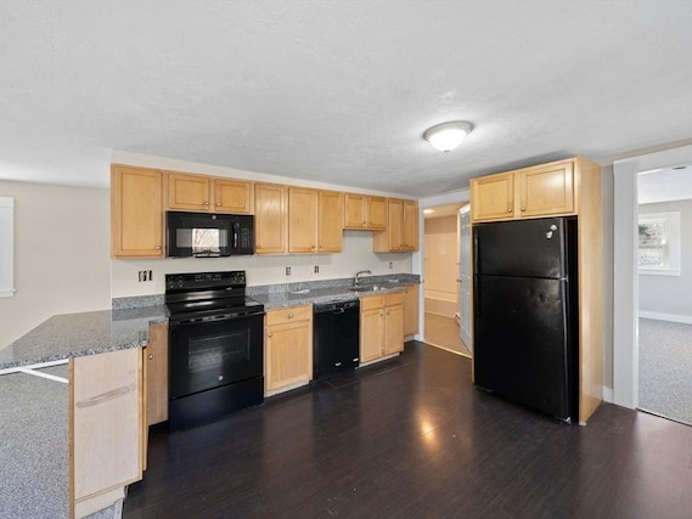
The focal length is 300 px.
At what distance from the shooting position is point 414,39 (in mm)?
1287

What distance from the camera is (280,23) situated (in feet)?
3.81

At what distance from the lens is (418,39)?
4.23 feet

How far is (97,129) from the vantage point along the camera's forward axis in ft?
6.75

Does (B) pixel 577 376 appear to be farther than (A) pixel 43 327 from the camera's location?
Yes

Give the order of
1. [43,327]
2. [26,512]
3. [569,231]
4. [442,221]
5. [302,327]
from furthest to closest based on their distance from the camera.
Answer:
1. [442,221]
2. [302,327]
3. [569,231]
4. [43,327]
5. [26,512]

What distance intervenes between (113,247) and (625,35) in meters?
3.46

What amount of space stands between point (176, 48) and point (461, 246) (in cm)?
458

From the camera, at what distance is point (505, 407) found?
9.60 feet

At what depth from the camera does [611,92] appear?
1804 millimetres

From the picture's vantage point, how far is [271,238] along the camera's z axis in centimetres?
333

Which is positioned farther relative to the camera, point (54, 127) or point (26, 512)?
point (54, 127)

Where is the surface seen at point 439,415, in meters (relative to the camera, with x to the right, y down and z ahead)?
(0.84, 1.41, 2.77)

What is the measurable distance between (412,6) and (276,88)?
0.80m

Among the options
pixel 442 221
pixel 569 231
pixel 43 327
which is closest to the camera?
pixel 43 327

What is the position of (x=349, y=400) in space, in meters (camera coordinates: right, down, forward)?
(0.02, 1.42, 3.00)

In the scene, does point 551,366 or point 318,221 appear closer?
point 551,366

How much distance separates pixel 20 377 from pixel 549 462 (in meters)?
5.50

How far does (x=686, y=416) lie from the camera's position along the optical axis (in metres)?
2.79

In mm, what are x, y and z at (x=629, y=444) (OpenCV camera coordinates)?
(2154, 1415, 2416)

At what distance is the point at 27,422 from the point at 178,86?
3180 millimetres

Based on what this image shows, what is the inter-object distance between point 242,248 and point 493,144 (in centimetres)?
250

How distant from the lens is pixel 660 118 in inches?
86.0
